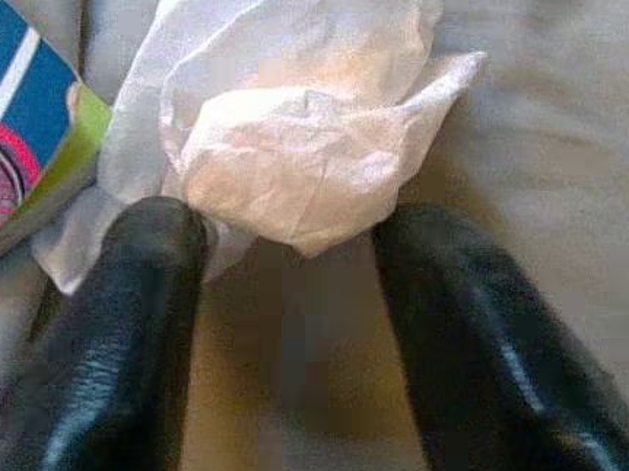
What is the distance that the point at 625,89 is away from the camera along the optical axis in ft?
0.420

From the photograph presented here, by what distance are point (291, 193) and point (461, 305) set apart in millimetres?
33

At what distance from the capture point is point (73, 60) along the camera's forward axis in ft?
0.404

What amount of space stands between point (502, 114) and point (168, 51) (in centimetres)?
6.9

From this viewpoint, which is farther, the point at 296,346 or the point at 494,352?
the point at 296,346

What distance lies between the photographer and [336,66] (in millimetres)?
105

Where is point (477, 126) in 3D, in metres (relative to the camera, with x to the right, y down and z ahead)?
(0.033, -0.022, 0.121)

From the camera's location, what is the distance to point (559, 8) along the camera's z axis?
140 mm

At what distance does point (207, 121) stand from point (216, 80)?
12mm

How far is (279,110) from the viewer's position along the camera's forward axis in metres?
0.095

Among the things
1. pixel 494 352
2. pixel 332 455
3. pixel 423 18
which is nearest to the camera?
pixel 494 352

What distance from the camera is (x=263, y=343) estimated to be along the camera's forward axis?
0.098 metres

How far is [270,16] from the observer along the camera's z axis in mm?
108

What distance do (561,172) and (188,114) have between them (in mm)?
72

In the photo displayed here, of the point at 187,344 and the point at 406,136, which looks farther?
the point at 406,136

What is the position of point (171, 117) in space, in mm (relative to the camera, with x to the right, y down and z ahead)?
(-27, -22, 108)

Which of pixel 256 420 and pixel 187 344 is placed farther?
pixel 256 420

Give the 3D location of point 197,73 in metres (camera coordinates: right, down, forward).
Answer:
(-0.022, -0.030, 0.108)

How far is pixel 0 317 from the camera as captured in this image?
0.100 metres

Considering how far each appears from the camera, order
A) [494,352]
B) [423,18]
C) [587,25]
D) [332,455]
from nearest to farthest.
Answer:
[494,352] → [332,455] → [423,18] → [587,25]

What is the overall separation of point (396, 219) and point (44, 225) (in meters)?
0.064

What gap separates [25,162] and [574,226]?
10.1 centimetres

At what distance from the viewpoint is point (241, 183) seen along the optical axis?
0.304 ft
